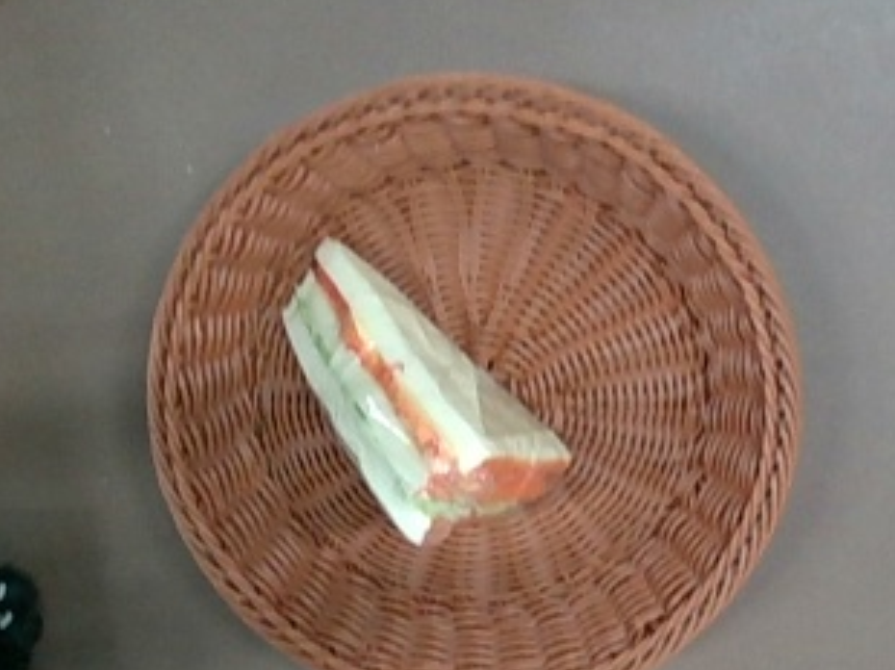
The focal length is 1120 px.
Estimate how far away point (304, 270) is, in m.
0.53
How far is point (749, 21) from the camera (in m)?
0.51
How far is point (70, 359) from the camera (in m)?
0.56
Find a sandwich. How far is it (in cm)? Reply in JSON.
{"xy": [414, 402], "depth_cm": 44.9}
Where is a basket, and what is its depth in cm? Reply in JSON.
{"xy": [659, 567], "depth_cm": 54.4}
